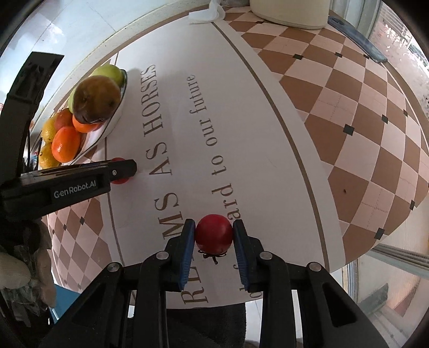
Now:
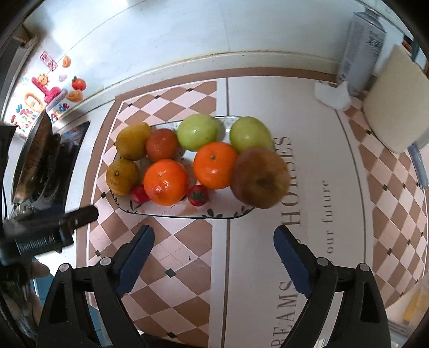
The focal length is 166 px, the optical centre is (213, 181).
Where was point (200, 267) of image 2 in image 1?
[94, 205]
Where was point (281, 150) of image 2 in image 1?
[145, 76]
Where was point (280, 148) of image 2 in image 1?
[145, 75]
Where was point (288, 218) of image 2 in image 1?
[149, 126]
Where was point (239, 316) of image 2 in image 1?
[131, 254]
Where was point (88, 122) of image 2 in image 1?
[40, 139]
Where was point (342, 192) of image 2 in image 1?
[217, 76]
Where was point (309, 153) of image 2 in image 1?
[173, 64]
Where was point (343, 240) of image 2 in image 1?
[231, 124]
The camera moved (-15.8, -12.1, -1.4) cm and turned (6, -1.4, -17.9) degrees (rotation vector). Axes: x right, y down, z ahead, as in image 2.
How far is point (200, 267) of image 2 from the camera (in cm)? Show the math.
Same point in image 1: (94, 205)
Lens distortion: too large to triangulate
Depth by eye ≈ 21.4 cm
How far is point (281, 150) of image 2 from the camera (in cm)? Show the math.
Same point in image 1: (145, 76)
Lens distortion: too large to triangulate
Depth by eye ≈ 24.7 cm
